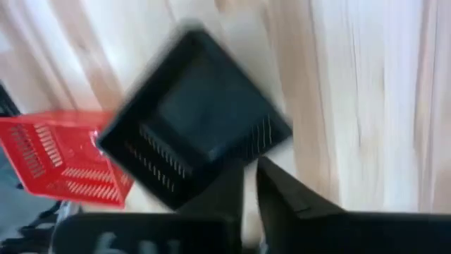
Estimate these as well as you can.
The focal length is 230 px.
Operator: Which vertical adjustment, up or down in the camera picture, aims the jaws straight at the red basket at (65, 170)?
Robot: down
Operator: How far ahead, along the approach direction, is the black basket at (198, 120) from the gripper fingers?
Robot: ~15.5 centimeters
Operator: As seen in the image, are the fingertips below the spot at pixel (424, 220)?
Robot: no
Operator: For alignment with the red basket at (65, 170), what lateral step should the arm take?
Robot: 25.7 centimeters left
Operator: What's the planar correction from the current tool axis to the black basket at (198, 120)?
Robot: 4.4 centimeters left, 2.9 centimeters down
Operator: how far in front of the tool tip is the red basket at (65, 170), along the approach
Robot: ~20.1 centimeters
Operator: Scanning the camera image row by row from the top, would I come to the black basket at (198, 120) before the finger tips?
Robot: yes
